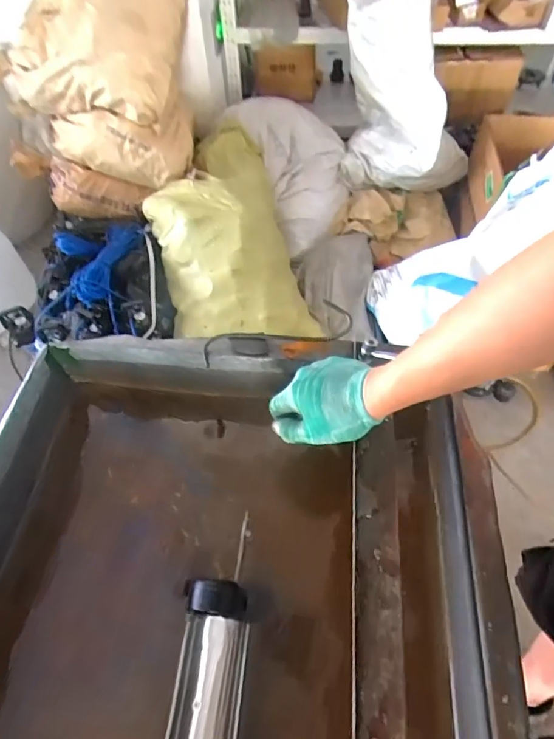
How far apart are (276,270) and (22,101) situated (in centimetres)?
98.4

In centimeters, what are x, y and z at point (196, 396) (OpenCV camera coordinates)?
(-12.4, 4.2, 70.1)

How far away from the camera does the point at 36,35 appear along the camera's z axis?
1.237 meters

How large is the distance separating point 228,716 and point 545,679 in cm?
67.7

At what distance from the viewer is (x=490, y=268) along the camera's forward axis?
127.3 cm

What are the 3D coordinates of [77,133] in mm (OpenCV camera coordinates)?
(-621, -735, 1421)

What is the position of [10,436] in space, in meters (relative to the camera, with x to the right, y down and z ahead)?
(-0.325, 0.081, 0.556)

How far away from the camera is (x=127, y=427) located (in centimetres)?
79.8

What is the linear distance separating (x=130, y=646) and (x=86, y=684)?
0.199 ft

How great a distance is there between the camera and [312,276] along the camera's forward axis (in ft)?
5.190

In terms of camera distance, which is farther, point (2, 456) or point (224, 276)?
point (224, 276)

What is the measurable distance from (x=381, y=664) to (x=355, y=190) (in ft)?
5.011

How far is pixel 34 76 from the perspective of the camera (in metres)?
1.320

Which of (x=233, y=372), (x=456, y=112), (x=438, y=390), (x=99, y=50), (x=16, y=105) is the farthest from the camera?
(x=456, y=112)

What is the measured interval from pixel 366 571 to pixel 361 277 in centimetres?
114.7

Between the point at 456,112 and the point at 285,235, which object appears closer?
the point at 285,235

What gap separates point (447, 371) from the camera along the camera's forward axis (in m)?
0.404

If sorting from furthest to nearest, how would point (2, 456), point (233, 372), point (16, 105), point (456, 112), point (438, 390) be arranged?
point (456, 112) > point (16, 105) > point (233, 372) > point (2, 456) > point (438, 390)

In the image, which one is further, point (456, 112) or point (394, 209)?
point (456, 112)

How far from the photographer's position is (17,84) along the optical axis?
55.00 inches

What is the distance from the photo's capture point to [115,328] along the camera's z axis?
4.367 ft

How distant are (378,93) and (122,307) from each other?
0.990 meters

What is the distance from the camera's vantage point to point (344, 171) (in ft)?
5.278
